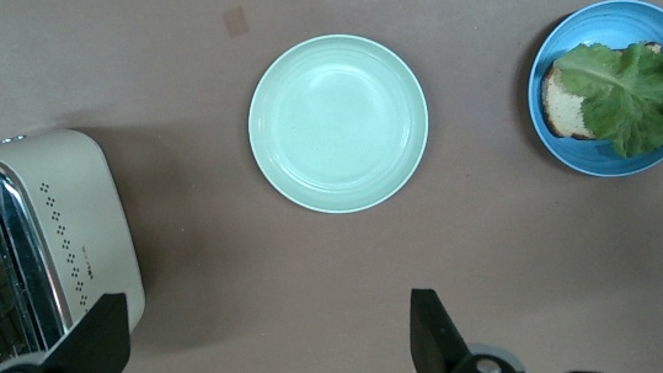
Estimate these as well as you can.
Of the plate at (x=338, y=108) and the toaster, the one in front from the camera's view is the toaster.
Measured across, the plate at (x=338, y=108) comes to 20 cm.
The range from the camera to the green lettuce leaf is 52 cm.
